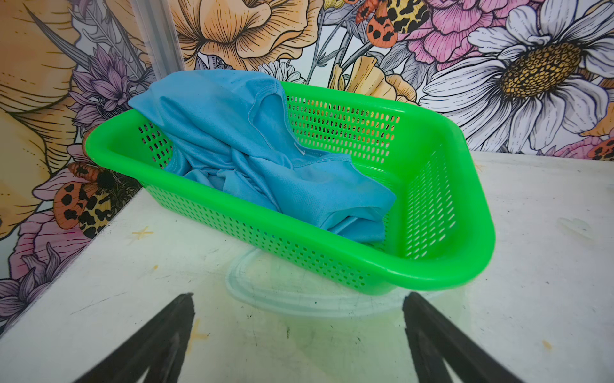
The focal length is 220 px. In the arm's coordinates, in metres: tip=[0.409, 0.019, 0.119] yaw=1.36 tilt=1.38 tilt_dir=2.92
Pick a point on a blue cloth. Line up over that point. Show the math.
Blue cloth: at (218, 110)
Spot straight below the gripper: (294, 380)
Error right in the image ≈ -0.096 m
Error up in the image ≈ 0.221 m
Image right, in the arm's axes = (cos(yaw), sin(yaw)) = (cos(1.36), sin(1.36)) = (0.209, 0.978)
Image up, in the arm's axes = (-sin(yaw), cos(yaw)) = (-0.978, 0.209)
Move = error right × image right + error up × image up = -0.096 × (0.209, 0.978) + 0.221 × (-0.978, 0.209) = (-0.236, -0.048) m
Target = tip + move = (0.409, 0.019) + (-0.236, -0.048) = (0.173, -0.029) m
Distance to move = √((-0.236)² + (-0.048)²) = 0.241 m
Lined up before moving (within 0.02 m)? 0.241 ≥ 0.02, so no
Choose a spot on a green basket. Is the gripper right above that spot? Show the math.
Green basket: at (404, 144)
Spot straight below the gripper: (294, 380)
Error right in the image ≈ 0.157 m
Error up in the image ≈ 0.235 m
Image right, in the arm's axes = (cos(yaw), sin(yaw)) = (cos(1.36), sin(1.36)) = (0.209, 0.978)
Image up, in the arm's axes = (-sin(yaw), cos(yaw)) = (-0.978, 0.209)
Move = error right × image right + error up × image up = 0.157 × (0.209, 0.978) + 0.235 × (-0.978, 0.209) = (-0.197, 0.203) m
Target = tip + move = (0.409, 0.019) + (-0.197, 0.203) = (0.212, 0.222) m
Distance to move = √((-0.197)² + 0.203²) = 0.283 m
Lined up (within 0.02 m)? 0.283 ≥ 0.02, so no
